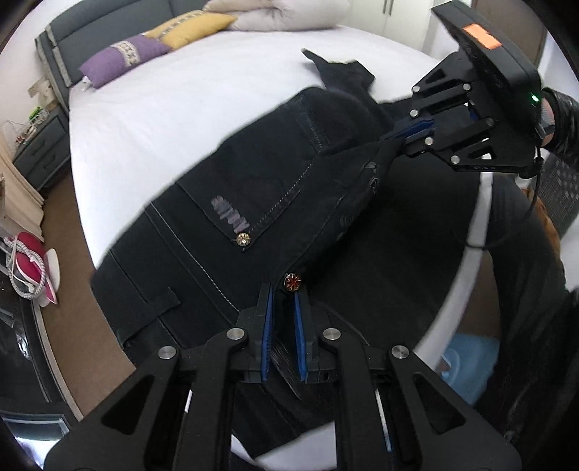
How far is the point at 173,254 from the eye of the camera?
18.5 cm

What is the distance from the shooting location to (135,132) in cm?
34.8

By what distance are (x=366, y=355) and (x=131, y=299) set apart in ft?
0.658

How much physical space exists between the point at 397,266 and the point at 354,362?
12.8 cm

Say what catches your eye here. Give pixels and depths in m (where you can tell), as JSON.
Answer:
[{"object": "red bag", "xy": [26, 264]}, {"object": "nightstand", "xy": [39, 144]}, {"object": "blue tub", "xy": [466, 362]}, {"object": "folded duvet", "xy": [282, 14]}, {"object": "white bed", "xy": [152, 108], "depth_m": 0.403}]

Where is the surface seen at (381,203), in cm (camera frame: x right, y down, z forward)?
(8.8, -3.2, 19.2)

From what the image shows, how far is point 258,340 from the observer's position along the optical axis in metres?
0.078

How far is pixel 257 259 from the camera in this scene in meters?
0.173

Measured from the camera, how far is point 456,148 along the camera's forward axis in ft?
0.351

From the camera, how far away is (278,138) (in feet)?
0.712

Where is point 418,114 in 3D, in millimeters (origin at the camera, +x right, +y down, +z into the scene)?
(95, -89, 123)

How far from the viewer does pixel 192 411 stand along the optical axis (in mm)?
41

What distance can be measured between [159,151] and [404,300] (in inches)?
15.15

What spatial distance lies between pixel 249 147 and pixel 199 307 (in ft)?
0.542

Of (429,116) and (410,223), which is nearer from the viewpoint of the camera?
(429,116)

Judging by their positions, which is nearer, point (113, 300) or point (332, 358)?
point (332, 358)

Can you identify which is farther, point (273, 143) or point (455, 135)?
point (273, 143)

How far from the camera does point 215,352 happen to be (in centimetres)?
6.7
